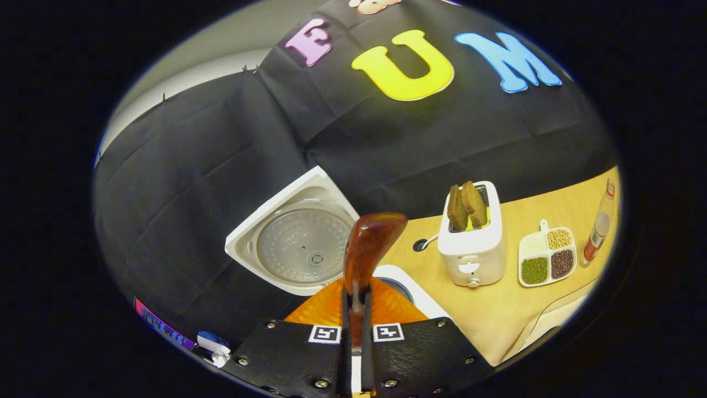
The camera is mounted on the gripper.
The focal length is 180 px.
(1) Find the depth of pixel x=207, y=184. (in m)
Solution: 0.578
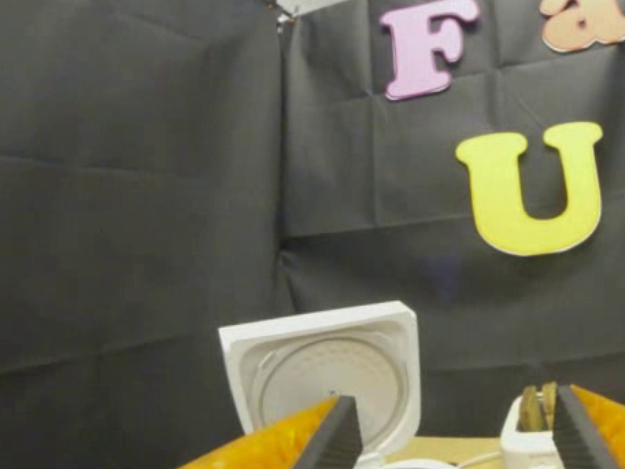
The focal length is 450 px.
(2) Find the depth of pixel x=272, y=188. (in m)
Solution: 1.276
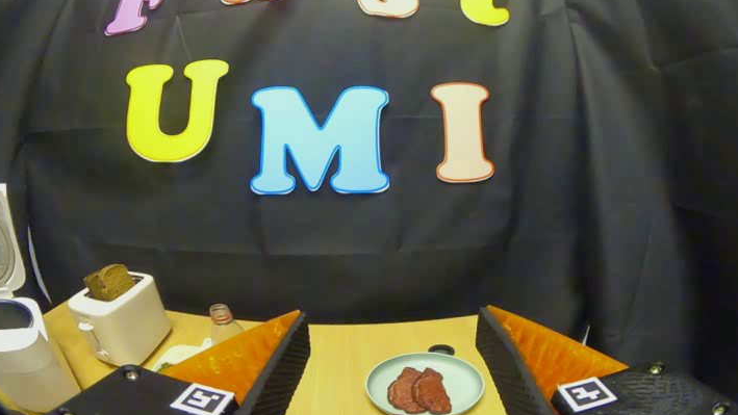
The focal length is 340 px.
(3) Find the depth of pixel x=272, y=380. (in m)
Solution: 0.097
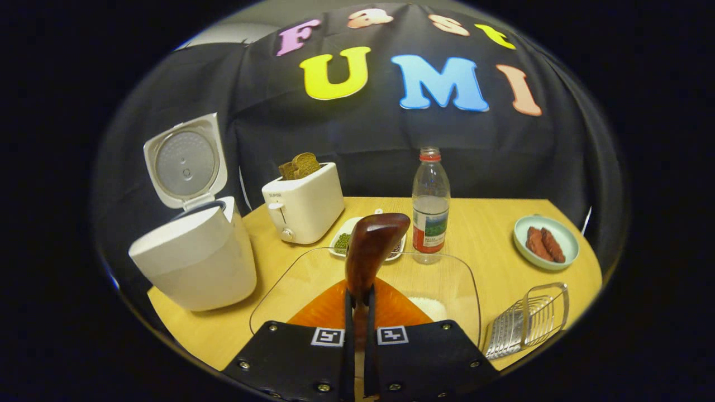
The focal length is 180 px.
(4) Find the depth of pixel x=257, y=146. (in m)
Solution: 0.795
